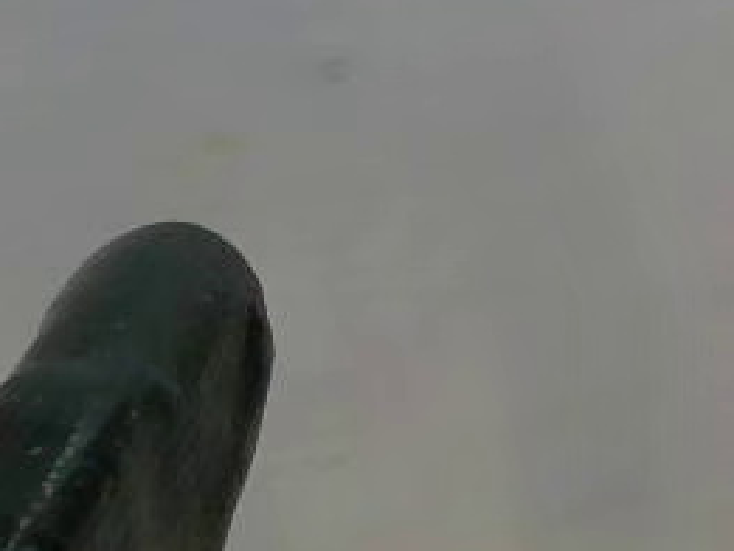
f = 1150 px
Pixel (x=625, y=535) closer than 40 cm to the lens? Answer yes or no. no
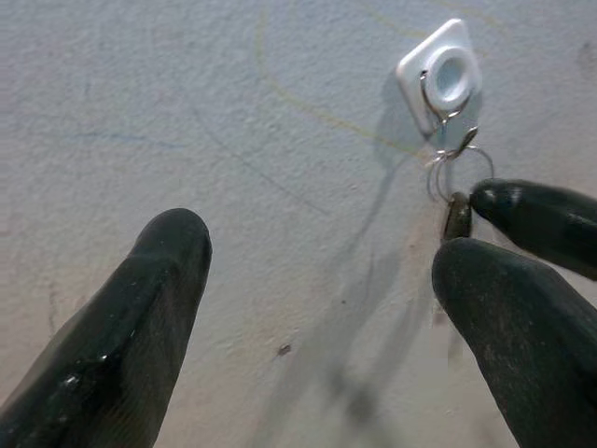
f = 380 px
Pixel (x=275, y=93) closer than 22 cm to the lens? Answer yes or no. yes
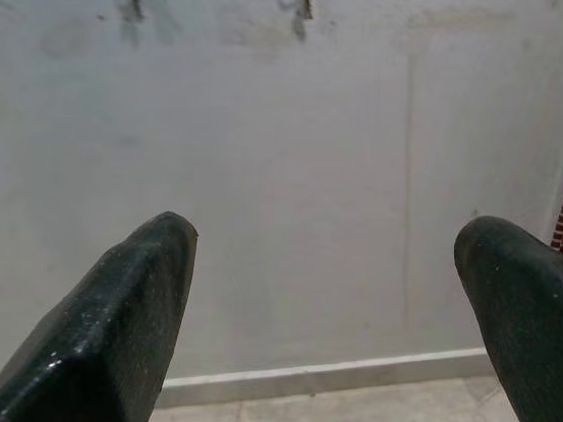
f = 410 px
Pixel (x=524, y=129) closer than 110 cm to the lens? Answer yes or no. yes
